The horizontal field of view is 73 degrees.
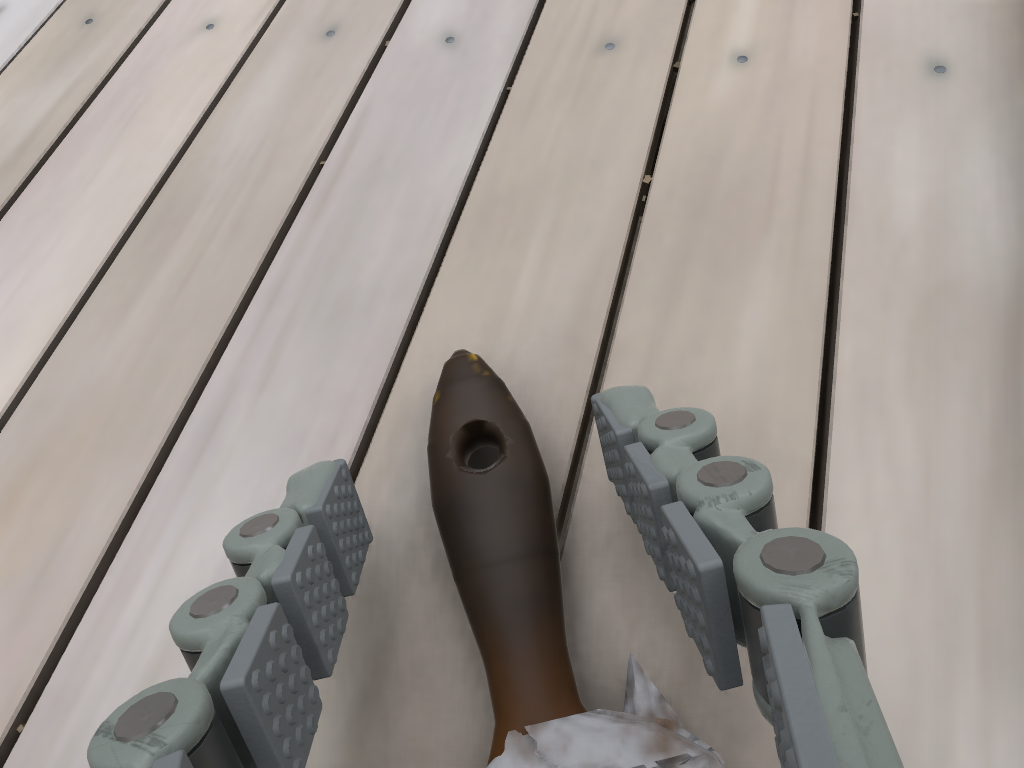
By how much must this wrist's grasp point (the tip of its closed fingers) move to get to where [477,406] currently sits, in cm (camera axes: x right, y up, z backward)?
(-0.2, 2.0, -2.6)

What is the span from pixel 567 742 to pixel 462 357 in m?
0.095

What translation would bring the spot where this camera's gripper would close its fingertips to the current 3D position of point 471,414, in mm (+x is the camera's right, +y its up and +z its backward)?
(-3, 18, -25)

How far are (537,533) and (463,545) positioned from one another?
0.056ft

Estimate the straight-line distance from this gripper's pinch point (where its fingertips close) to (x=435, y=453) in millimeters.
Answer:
28

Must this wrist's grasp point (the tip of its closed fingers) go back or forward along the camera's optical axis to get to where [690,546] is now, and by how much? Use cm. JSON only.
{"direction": "back", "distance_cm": 5.0}

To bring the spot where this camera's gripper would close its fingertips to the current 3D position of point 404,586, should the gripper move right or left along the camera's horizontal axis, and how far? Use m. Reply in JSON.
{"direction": "left", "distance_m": 0.020}

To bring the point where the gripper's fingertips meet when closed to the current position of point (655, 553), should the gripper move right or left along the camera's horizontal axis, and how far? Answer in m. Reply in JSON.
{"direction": "right", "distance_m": 0.032}

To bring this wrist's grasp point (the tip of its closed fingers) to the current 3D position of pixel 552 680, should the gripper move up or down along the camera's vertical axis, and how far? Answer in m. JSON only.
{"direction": "down", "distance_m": 0.035}

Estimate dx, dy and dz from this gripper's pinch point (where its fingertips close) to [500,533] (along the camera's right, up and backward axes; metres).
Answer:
(0.004, -0.008, -0.009)

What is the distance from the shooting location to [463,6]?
287mm

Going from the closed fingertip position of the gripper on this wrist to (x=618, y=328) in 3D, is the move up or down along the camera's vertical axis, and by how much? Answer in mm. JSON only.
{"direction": "up", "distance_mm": 42}

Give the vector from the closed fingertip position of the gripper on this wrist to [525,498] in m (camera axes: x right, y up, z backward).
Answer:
(0.010, -0.001, -0.013)

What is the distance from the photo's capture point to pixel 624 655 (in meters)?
0.159

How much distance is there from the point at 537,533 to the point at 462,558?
0.059 feet

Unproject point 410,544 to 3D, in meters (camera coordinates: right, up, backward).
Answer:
(-0.026, -0.041, -0.178)

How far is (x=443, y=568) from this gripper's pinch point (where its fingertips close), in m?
0.036

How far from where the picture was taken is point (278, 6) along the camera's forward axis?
30.9cm

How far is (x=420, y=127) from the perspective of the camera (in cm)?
25.5

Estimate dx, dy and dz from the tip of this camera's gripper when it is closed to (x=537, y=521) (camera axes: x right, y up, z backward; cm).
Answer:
(1.2, -0.6, -1.1)
